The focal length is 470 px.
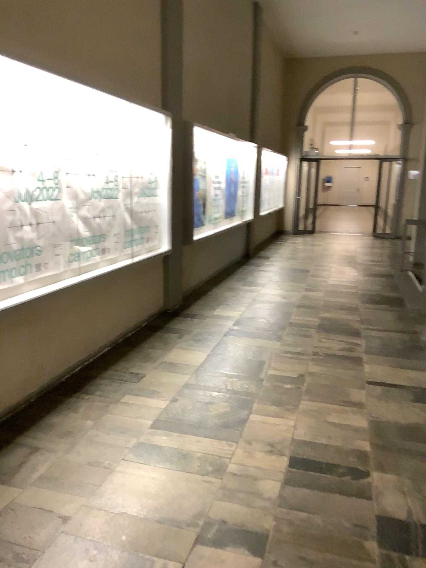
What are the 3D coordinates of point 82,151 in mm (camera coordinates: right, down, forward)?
(-972, -948, 3488)

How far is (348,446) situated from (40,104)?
9.32 ft

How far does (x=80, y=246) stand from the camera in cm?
359

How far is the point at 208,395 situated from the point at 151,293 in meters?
1.83

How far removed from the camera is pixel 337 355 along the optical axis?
4250mm

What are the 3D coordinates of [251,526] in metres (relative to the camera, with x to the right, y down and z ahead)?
(0.17, 1.12, 2.11)

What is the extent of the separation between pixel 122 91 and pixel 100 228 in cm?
123

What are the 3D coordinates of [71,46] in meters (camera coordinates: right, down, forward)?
(-1.00, -1.64, 3.31)

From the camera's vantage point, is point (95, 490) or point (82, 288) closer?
point (95, 490)

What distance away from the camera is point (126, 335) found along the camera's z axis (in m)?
4.52

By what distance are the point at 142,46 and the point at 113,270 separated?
2123 millimetres

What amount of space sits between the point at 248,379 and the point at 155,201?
85.9 inches

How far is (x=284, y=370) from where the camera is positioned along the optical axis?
3.86 meters

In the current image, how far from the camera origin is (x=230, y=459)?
2.62m

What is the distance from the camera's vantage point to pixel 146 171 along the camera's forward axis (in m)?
4.60

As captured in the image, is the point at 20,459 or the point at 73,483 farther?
the point at 20,459

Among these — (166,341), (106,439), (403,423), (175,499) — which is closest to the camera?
(175,499)

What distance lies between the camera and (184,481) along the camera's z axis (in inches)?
95.0

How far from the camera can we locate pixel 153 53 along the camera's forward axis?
15.2 ft

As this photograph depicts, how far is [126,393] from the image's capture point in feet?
11.1

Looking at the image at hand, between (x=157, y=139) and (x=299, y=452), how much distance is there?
3.36 m

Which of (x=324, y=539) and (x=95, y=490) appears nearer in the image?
(x=324, y=539)

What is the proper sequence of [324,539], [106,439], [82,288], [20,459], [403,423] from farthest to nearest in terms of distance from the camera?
1. [82,288]
2. [403,423]
3. [106,439]
4. [20,459]
5. [324,539]
